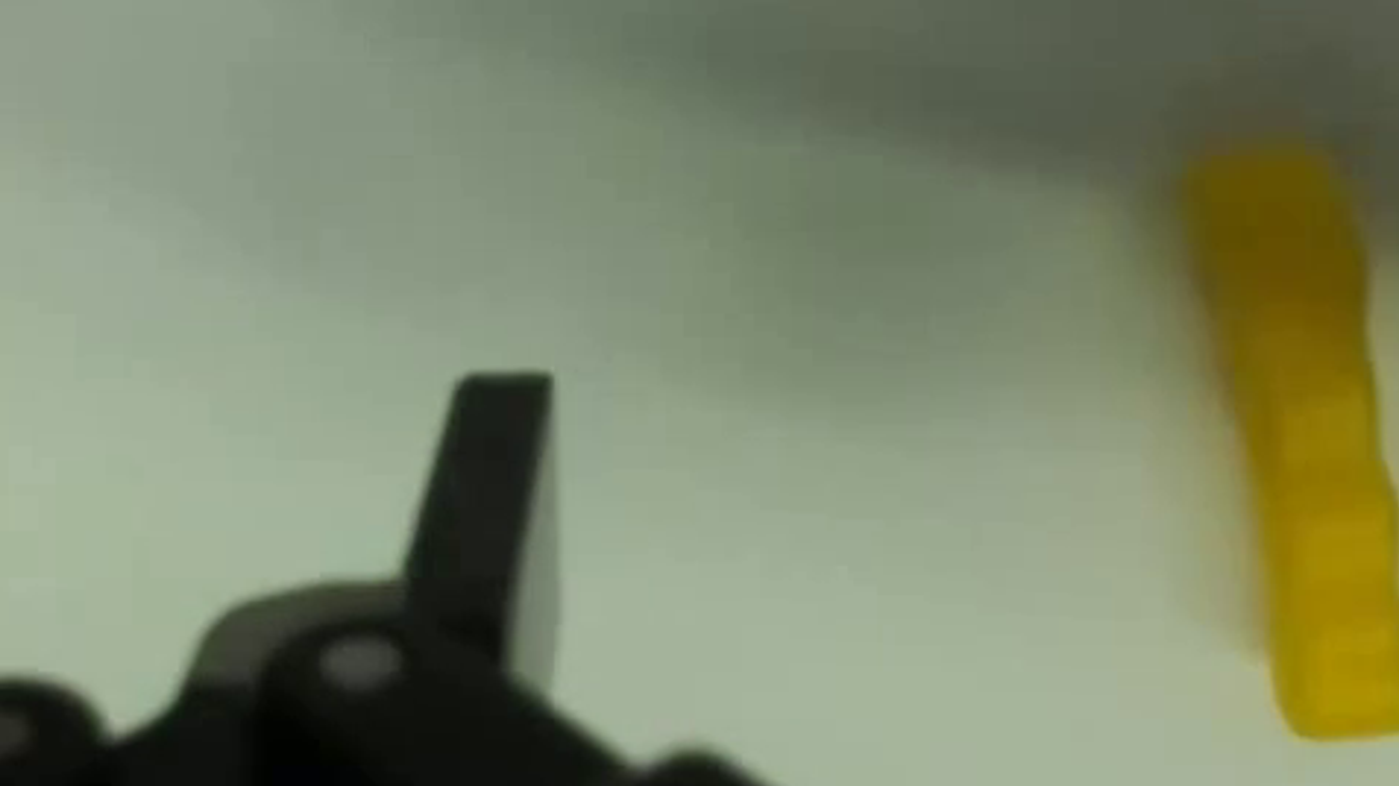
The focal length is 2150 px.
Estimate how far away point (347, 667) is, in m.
0.115
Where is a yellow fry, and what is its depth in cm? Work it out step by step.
Pixel: (1309, 444)
Edge pixels: (1255, 146), (1372, 738)
Apparent span = sqrt((1372 - 1255)^2 + (738 - 146)^2) = 603 px
True span ≈ 5.2 cm
Distance = focal length * true span / apparent span = 2150 * 5.2 / 603 = 18.5 cm
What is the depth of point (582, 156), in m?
0.178
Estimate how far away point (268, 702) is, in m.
0.113
